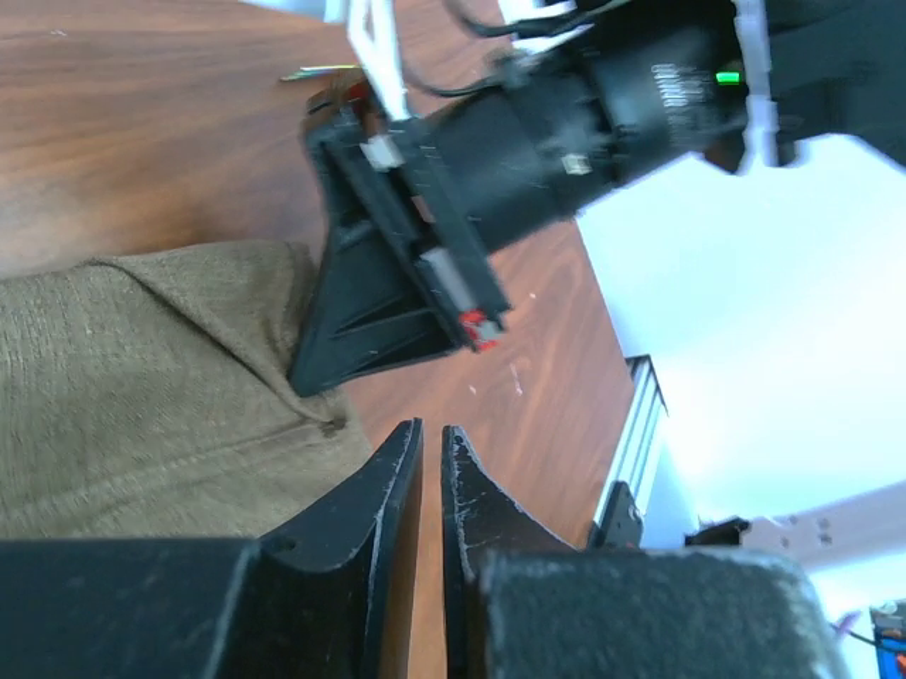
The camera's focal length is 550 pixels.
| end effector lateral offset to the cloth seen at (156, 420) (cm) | left: 11 |
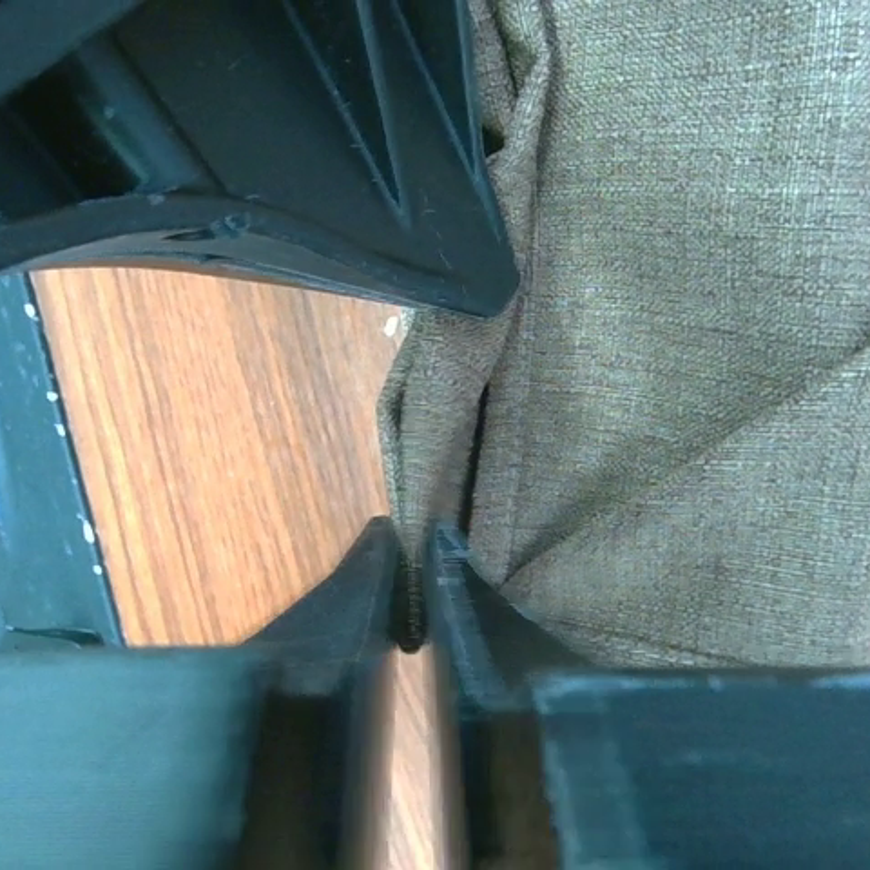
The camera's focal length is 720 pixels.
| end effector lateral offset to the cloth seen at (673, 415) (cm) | right: 5 |
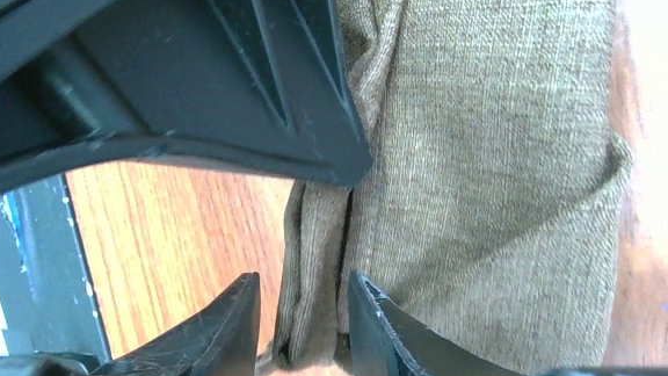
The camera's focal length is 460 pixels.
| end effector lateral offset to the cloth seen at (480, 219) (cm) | right: 5 |
